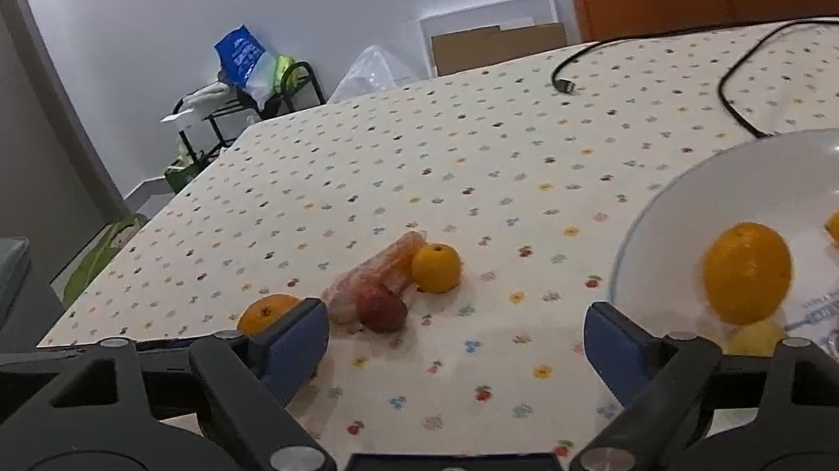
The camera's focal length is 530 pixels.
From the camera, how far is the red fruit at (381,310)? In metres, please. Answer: 0.241 m.
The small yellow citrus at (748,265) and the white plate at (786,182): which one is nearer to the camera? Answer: The small yellow citrus.
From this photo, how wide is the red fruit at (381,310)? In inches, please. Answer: 1.1 in.
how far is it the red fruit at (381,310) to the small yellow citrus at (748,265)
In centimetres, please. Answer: 16.0 cm.
